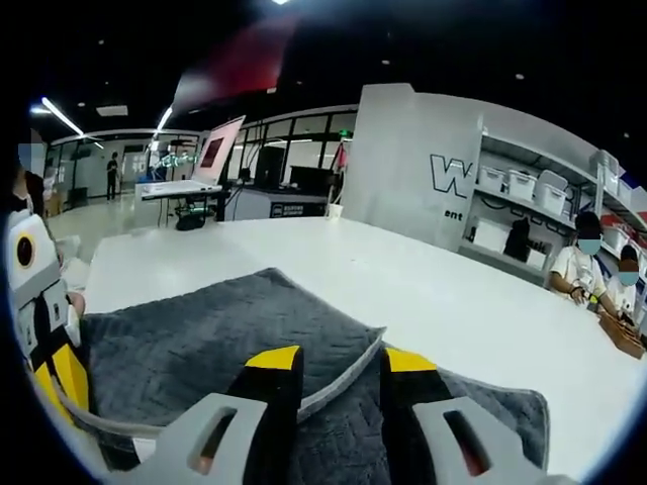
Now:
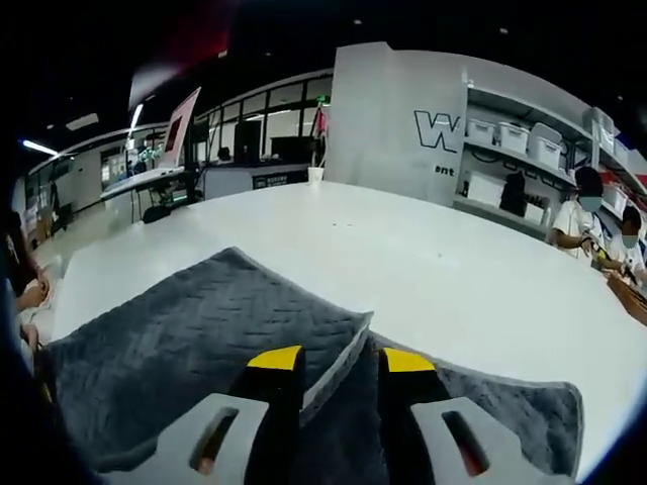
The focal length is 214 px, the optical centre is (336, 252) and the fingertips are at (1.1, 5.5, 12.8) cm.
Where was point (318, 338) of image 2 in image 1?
[343, 343]
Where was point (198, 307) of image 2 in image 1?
[250, 309]
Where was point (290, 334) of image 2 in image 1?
[324, 337]
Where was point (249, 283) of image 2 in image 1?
[289, 297]
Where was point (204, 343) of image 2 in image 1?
[259, 335]
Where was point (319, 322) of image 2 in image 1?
[345, 331]
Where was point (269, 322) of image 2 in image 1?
[309, 326]
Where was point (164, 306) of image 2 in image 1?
[219, 304]
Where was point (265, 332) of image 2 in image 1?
[307, 332]
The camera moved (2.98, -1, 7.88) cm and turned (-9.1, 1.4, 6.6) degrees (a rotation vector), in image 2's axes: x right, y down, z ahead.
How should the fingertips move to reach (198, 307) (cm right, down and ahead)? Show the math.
Same point in image 1: (250, 309)
Lens distortion: too large to triangulate
Estimated depth ≈ 17.7 cm
Right of the camera ≈ -13.8 cm
Down from the camera ≈ 5.5 cm
From the fingertips = (right, down, depth) - fingertips = (-13.8, 5.5, 17.7) - (1.1, 5.5, 12.8) = (-14.9, 0.0, 4.9) cm
Between the fingers? no
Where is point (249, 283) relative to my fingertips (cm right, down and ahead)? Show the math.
Same point in image 1: (289, 297)
Lens distortion: too large to triangulate
Estimated depth ≈ 22.3 cm
Right of the camera ≈ -9.7 cm
Down from the camera ≈ 3.4 cm
From the fingertips = (right, down, depth) - fingertips = (-9.7, 3.4, 22.3) - (1.1, 5.5, 12.8) = (-10.8, -2.1, 9.5) cm
Between the fingers? no
